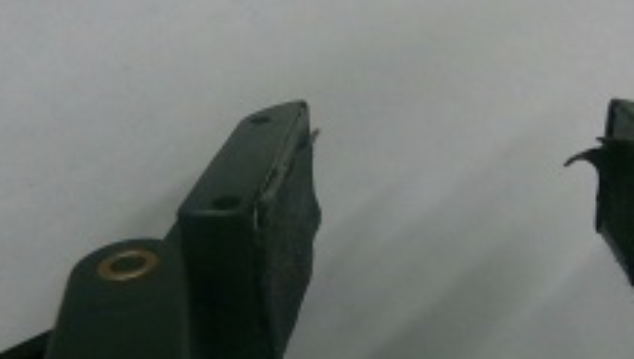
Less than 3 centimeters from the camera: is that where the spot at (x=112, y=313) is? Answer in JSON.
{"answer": false}
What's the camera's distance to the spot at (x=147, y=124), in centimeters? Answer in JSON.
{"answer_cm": 12.8}
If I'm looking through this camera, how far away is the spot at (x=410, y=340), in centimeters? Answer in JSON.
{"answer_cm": 11.2}
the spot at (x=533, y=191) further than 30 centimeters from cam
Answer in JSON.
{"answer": false}
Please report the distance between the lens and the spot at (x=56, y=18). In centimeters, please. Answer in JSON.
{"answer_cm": 13.8}
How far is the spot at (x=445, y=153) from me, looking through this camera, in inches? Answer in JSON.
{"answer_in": 5.0}
